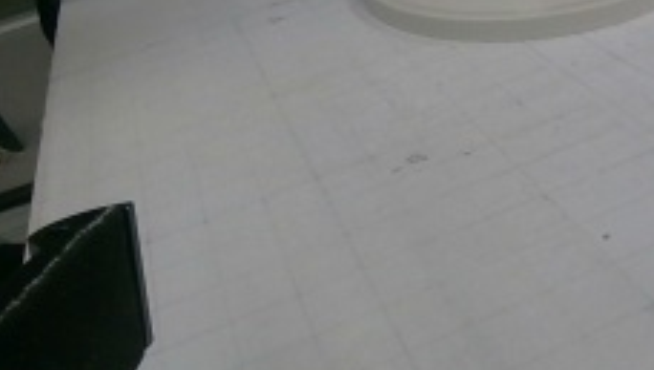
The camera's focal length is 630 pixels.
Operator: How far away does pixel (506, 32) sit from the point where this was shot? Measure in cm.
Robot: Around 31.1 centimeters.
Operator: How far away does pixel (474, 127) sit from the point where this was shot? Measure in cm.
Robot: Around 26.1 centimeters.
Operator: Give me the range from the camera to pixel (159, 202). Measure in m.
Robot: Around 0.271 meters.
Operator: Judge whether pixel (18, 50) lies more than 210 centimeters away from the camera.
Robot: Yep.
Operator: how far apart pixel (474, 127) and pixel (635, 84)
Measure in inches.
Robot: Around 2.8 inches.
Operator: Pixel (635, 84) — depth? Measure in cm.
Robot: Around 25.7 centimeters.
